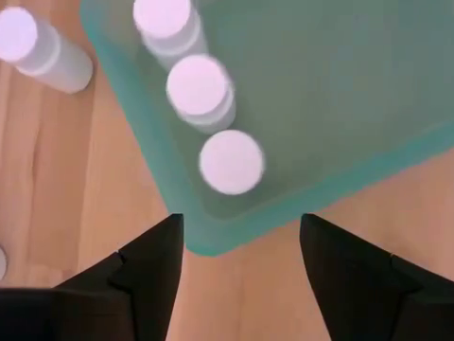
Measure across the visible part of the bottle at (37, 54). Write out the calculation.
Real size ≈ 3.7 cm
Opposite edges: (25, 74), (54, 29)
Size in pixels = √((54 − 25)² + (74 − 29)²) = 54 px
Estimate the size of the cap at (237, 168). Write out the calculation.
Real size ≈ 3.6 cm
Opposite edges: (208, 139), (254, 185)
Size in pixels = √((254 − 208)² + (185 − 139)²) = 65 px
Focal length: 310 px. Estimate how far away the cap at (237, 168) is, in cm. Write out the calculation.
Distance from the camera = focal length × real size ÷ size in pixels = 310 × 3.6 ÷ 65 = 17.2 cm
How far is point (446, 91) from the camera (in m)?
0.22
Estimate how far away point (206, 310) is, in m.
0.24
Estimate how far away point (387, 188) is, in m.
0.23
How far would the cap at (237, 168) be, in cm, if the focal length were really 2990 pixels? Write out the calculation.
Distance from the camera = focal length × real size ÷ size in pixels = 2990 × 3.6 ÷ 65 = 165.6 cm
